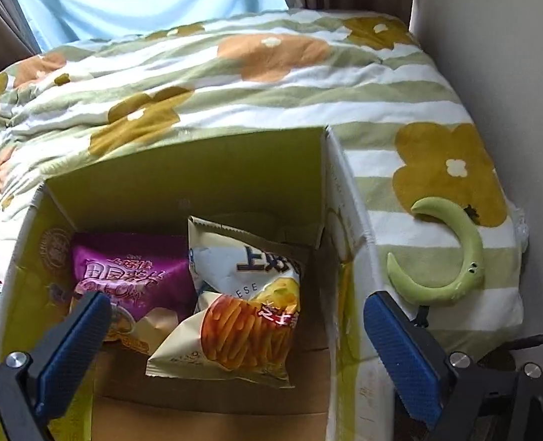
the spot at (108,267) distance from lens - 21.2 cm
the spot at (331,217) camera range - 22.1 cm
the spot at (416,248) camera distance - 47.3 cm
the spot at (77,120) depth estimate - 73.1 cm
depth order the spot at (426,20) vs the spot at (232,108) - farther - the spot at (426,20)
